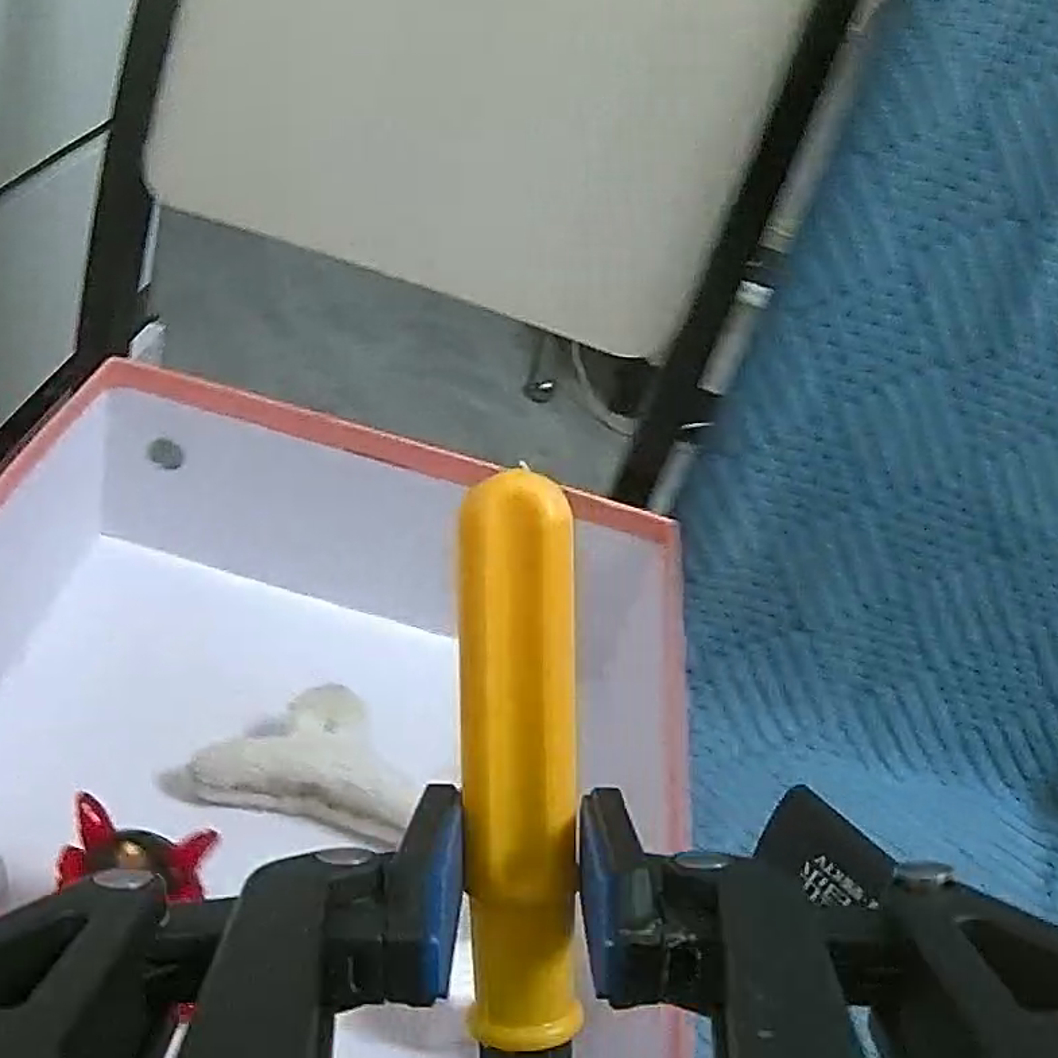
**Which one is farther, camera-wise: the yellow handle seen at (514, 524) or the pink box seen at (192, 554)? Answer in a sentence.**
Seen from the camera, of the yellow handle seen at (514, 524) and the pink box seen at (192, 554) the further one is the pink box.

